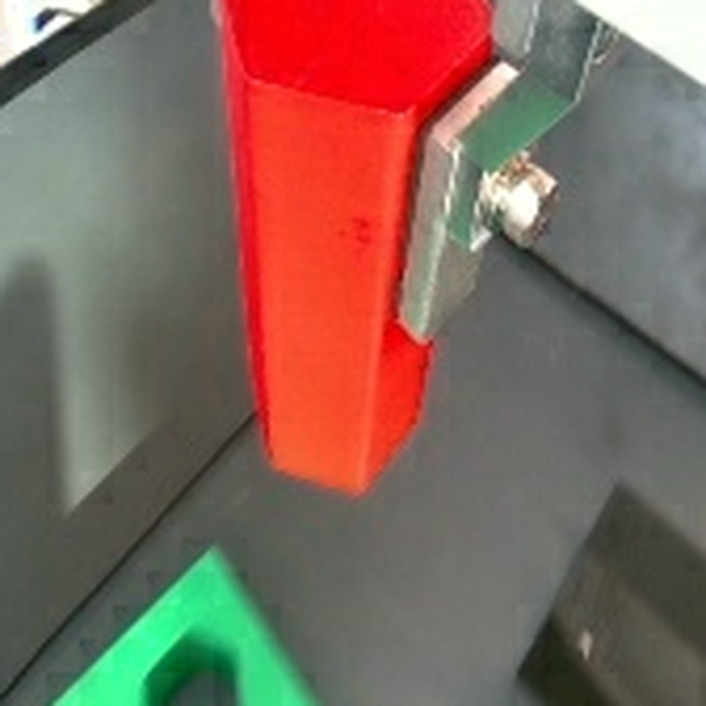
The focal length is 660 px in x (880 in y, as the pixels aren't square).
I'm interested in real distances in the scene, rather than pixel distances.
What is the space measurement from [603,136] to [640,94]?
1.32 inches

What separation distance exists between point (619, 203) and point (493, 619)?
0.259 meters

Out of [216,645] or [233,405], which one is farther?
[233,405]

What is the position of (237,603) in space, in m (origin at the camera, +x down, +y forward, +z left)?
(0.101, 0.351, 0.062)

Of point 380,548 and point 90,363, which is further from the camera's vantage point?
point 380,548

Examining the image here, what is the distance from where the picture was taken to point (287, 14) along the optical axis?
0.387ft

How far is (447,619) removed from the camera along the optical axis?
40.6cm

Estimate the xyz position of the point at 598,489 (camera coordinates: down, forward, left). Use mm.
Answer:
(69, 454, -164)

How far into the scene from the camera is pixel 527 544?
1.419ft

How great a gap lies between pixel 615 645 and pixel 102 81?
1.304ft

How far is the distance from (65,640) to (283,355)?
30.5 centimetres

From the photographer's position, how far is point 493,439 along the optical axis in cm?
46.8

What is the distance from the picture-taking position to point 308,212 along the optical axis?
0.127 m

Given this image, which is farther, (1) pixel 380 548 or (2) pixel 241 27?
(1) pixel 380 548

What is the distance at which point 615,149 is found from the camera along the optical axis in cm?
51.1

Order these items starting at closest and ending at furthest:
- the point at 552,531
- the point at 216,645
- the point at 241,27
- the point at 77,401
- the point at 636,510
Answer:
the point at 241,27 < the point at 216,645 < the point at 77,401 < the point at 636,510 < the point at 552,531

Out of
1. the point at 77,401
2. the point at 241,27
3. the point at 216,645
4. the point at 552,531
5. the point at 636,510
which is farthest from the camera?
the point at 552,531

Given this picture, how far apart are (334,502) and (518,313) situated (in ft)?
0.628

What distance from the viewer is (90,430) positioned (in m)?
0.388

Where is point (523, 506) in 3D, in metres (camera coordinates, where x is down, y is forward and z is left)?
(0.076, 0.445, -0.112)

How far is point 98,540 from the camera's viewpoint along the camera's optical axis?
0.391 meters

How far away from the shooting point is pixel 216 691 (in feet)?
1.225

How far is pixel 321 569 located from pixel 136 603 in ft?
0.378
